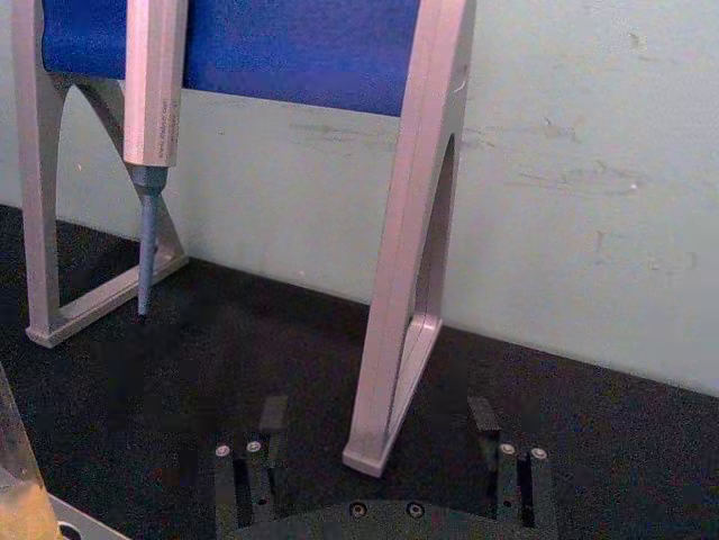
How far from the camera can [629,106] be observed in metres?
0.29

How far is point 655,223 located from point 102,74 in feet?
1.29

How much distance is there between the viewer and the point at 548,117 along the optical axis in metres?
0.31

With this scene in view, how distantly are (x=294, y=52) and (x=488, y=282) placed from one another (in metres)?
0.24

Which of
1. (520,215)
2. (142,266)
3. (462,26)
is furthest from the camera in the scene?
(520,215)

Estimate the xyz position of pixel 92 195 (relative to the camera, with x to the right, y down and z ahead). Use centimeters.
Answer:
(-31.2, -8.9, 51.8)

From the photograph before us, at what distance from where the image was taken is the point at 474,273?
383 mm

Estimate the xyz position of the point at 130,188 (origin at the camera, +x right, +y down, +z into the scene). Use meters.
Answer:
(-0.253, -0.092, 0.492)

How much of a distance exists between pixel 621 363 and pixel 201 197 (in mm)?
424

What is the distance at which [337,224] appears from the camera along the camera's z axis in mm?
415

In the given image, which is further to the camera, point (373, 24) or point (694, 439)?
point (694, 439)

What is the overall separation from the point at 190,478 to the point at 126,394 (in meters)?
0.09

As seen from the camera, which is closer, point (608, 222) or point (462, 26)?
point (462, 26)

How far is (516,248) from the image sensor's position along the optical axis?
36.0 cm

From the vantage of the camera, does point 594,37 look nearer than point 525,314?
Yes

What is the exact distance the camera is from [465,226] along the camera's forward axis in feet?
1.21

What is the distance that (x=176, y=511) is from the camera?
9.75 inches

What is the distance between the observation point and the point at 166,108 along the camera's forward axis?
248 mm

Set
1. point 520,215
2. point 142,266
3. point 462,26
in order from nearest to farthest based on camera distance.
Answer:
1. point 462,26
2. point 142,266
3. point 520,215

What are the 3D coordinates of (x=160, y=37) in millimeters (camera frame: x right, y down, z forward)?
(-104, -123, 232)

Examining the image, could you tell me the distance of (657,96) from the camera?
0.28 m

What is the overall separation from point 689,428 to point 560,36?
0.29m

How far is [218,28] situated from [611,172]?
0.28 meters
